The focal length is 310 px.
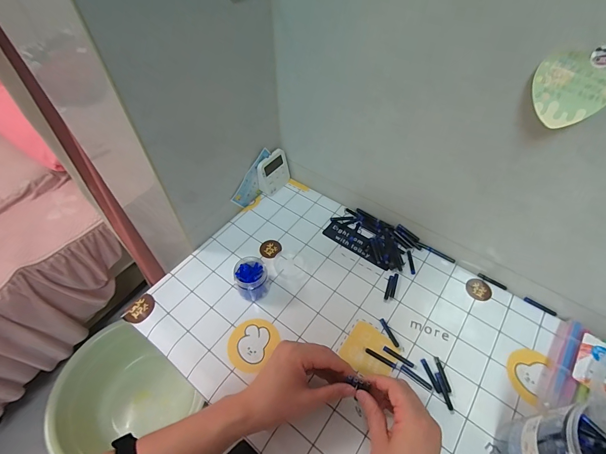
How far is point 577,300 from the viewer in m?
0.480

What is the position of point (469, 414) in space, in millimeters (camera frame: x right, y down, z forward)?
(223, 251, 420)

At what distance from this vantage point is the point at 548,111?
320 millimetres

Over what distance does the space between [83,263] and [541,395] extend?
108.1 centimetres

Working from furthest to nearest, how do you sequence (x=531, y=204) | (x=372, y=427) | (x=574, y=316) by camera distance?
(x=574, y=316), (x=531, y=204), (x=372, y=427)

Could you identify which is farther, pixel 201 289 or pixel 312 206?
pixel 312 206

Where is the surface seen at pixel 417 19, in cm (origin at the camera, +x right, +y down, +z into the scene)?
(14.4, -26.0, 39.2)

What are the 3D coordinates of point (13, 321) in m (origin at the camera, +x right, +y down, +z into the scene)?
(-0.762, 0.249, 0.824)

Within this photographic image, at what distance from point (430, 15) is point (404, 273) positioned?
381 millimetres

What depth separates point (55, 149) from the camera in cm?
70.9

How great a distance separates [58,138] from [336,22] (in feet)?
2.155

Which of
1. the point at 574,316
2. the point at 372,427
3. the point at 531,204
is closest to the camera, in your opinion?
the point at 372,427

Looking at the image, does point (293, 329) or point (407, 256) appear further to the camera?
point (407, 256)

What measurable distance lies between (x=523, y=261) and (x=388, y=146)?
0.284m

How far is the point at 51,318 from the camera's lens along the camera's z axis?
91.4 centimetres

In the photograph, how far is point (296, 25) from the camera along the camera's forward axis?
46.8 cm

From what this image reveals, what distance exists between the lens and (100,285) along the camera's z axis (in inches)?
38.84

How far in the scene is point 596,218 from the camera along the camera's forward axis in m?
0.391

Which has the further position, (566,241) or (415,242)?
(415,242)

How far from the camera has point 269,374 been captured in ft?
1.213

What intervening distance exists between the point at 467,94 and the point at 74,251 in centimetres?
100.6

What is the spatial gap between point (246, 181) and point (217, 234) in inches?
4.72

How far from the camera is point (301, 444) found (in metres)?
0.399
